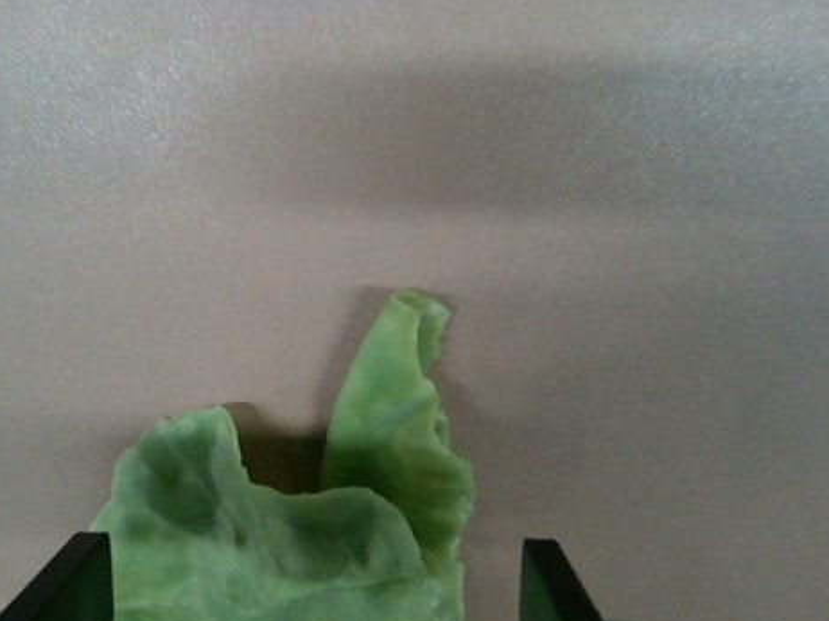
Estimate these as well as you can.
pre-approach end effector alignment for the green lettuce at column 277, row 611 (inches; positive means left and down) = (+0.5, +0.9)
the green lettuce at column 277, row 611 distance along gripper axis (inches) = 1.0
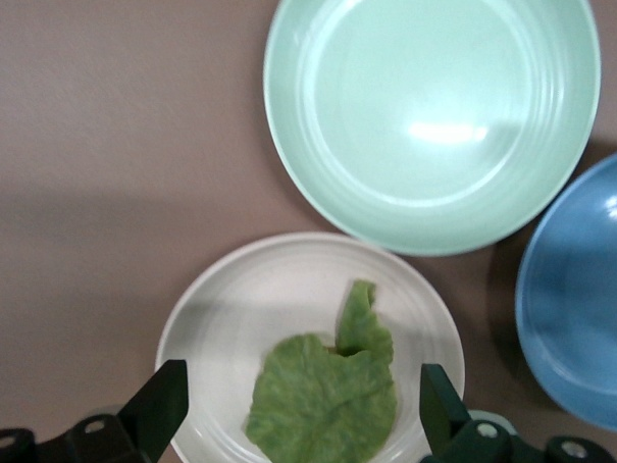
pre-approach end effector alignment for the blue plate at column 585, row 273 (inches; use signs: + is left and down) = (-7.3, -1.0)
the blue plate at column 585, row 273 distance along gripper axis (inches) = 4.2
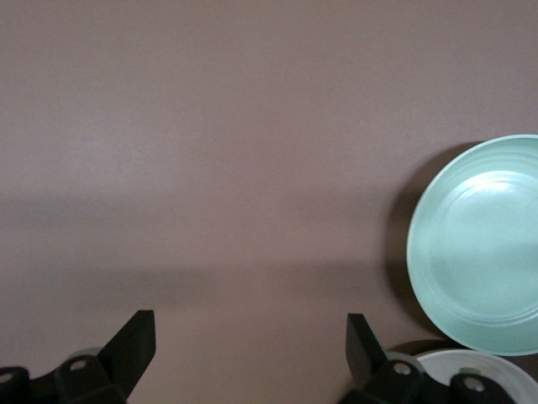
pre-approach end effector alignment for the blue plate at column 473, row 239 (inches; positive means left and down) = (-7.9, -0.7)
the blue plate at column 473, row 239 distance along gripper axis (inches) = 5.6
